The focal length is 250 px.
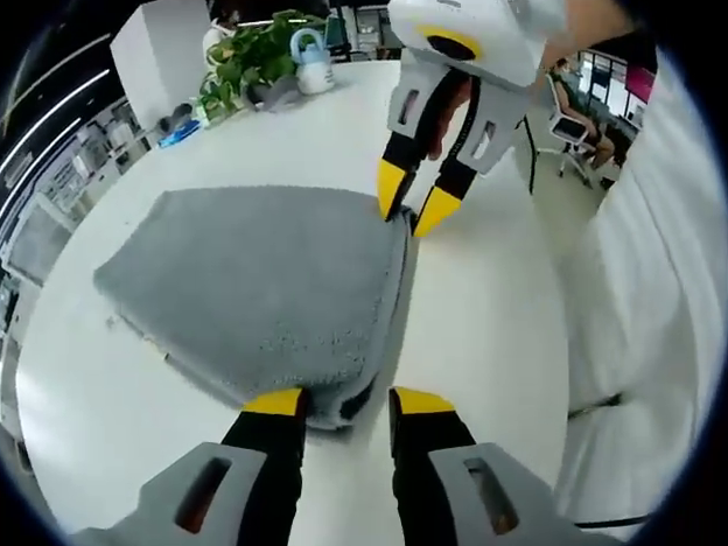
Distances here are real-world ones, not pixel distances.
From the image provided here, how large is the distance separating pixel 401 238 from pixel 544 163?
2582mm

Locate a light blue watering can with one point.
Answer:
(312, 63)

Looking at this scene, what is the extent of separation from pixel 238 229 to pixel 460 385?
20.9cm

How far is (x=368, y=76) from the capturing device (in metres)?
0.68

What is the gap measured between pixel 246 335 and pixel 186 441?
9.2 centimetres

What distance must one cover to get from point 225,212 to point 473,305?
234 millimetres

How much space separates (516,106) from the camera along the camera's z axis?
0.334 feet

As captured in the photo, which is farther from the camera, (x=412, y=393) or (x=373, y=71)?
(x=373, y=71)

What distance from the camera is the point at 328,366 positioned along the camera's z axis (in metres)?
0.12

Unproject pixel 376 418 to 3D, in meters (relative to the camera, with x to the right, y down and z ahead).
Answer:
(0.007, 0.076, 0.113)

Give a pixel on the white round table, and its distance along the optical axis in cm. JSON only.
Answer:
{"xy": [484, 334], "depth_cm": 13.5}

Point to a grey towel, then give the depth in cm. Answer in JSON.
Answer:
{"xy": [261, 286], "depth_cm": 15.8}

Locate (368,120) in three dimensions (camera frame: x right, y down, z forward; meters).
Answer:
(0.008, -0.250, 0.352)

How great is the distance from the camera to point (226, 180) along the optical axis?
283 millimetres

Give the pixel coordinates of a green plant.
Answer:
[245,58]

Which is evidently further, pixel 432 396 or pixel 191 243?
pixel 191 243

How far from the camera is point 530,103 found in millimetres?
96

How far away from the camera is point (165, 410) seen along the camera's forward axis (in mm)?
113

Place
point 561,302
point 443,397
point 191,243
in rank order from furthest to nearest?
point 191,243 → point 561,302 → point 443,397

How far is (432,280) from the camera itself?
0.16 metres

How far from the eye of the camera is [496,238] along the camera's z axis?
0.18 m
